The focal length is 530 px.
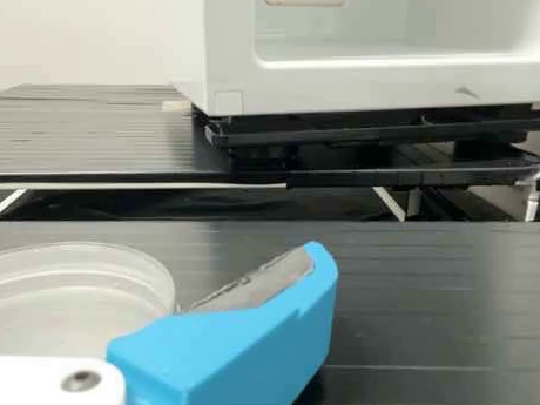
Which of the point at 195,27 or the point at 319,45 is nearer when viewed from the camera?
the point at 195,27

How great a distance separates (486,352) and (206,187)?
0.260m

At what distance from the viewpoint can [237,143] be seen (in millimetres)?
379

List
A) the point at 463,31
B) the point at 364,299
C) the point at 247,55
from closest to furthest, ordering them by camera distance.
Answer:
1. the point at 364,299
2. the point at 247,55
3. the point at 463,31

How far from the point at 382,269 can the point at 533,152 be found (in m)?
0.296

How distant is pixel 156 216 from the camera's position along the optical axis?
41.2 cm

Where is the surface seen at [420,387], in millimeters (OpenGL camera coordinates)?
(45, -56, -163)

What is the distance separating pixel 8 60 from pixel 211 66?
64.2cm

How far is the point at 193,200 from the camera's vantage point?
413mm

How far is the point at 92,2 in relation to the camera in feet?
2.722

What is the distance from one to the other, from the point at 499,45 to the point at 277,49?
0.243 meters

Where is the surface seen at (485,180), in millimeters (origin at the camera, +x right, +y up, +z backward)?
(161, 17, -405)

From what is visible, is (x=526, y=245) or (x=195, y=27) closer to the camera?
(x=526, y=245)

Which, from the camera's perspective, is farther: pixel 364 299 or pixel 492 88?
pixel 492 88

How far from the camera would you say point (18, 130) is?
1.804ft

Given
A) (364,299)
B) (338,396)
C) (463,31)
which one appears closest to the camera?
(338,396)

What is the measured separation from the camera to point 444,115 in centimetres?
41.2

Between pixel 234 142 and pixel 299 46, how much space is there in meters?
0.314

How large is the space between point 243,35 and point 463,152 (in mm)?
203

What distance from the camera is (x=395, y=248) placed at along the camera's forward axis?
0.830 ft

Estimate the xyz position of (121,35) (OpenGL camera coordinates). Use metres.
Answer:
(-0.242, 0.272, -0.853)

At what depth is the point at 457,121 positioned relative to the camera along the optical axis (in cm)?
41.2

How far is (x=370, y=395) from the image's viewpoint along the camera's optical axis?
0.160 meters
